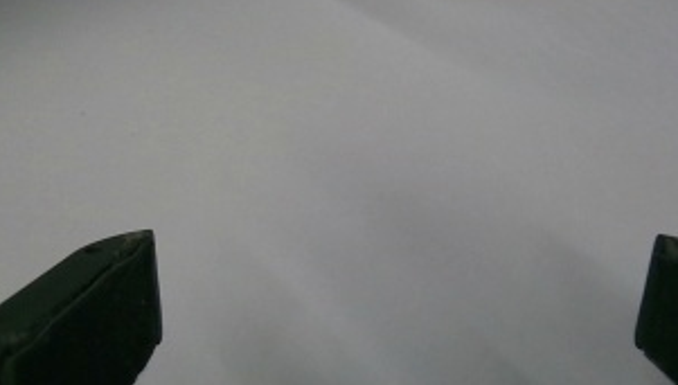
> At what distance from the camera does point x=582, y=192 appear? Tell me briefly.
Somewhere near 15.2 cm.
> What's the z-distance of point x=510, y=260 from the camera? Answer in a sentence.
It's about 14.0 cm away.
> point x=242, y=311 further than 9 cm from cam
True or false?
True.
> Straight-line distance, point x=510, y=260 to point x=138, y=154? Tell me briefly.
Roughly 13.8 cm in a straight line.
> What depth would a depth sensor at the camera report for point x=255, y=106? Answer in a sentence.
It's 19.6 cm away.
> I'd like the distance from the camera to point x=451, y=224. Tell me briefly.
Close to 15.0 cm.
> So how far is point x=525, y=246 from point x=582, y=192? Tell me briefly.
Best guess: 2.8 cm.
